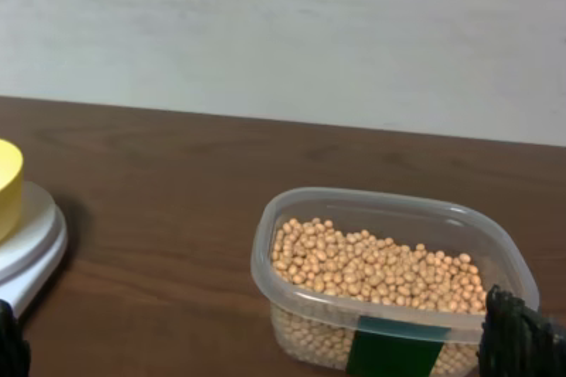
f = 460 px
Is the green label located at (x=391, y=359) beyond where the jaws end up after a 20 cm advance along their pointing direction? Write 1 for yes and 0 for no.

0

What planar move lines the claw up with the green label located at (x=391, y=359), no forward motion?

Right: 8 cm and down: 13 cm

